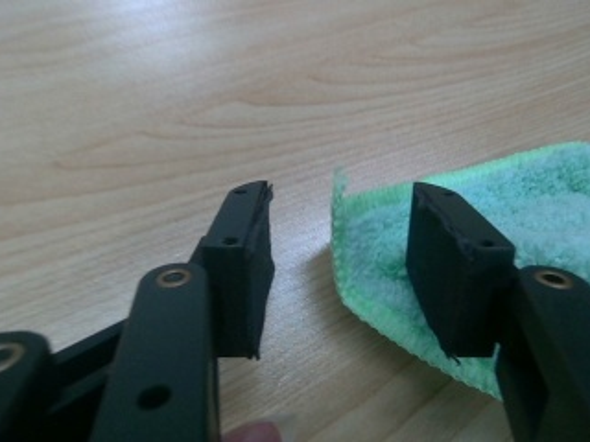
What distance is the spot at pixel (100,177) from the camera at? (in millimetres) A rough figure will do.
Answer:
125 mm
What distance is the spot at pixel (342,190) from the camera at? (in millimetres) A rough figure will do.
Answer:
127 mm
What distance is the spot at pixel (463,190) from the camera at? (in millimetres) A rough figure will do.
Answer:
127 mm
What distance is the spot at pixel (96,35) from the camera at? (in millimetres) A rough figure will do.
Answer:
151 mm
What distance is the spot at pixel (327,267) from the camera at? (in millimetres) A rough figure will do.
Answer:
117 mm
What distance is the spot at pixel (262,417) from the camera at? (in millimetres) A rough figure will do.
Answer:
101 mm
How far away from the viewer does the spot at pixel (384,341) sit? (in millimetres) A rough figure will do.
Answer:
112 mm
